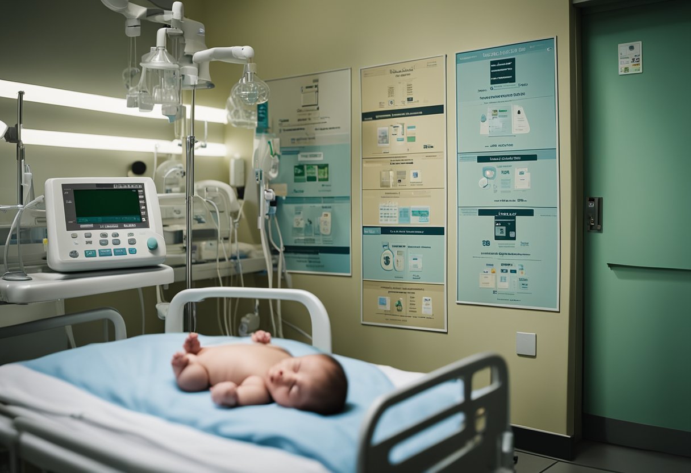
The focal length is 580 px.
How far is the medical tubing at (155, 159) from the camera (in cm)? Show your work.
Endpoints: (156, 143), (153, 178)
Real size ~ 20.5 cm
Apparent size = sqrt((156 - 153)**2 + (178 - 143)**2) = 35 px
Depth = focal length * real size / apparent size = 580 * 20.5 / 35 = 339.7 cm
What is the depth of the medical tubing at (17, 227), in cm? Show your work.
Endpoints: (35, 198), (21, 280)
Real size ~ 28.6 cm
Apparent size = sqrt((35 - 21)**2 + (280 - 198)**2) = 83 px
Depth = focal length * real size / apparent size = 580 * 28.6 / 83 = 199.9 cm
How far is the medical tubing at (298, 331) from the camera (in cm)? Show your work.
Endpoints: (281, 320), (311, 338)
Real size ~ 21.1 cm
Apparent size = sqrt((311 - 281)**2 + (338 - 320)**2) = 35 px
Depth = focal length * real size / apparent size = 580 * 21.1 / 35 = 349.7 cm
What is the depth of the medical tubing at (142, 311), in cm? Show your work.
Endpoints: (140, 288), (144, 334)
Real size ~ 23.1 cm
Apparent size = sqrt((144 - 140)**2 + (334 - 288)**2) = 46 px
Depth = focal length * real size / apparent size = 580 * 23.1 / 46 = 291.3 cm
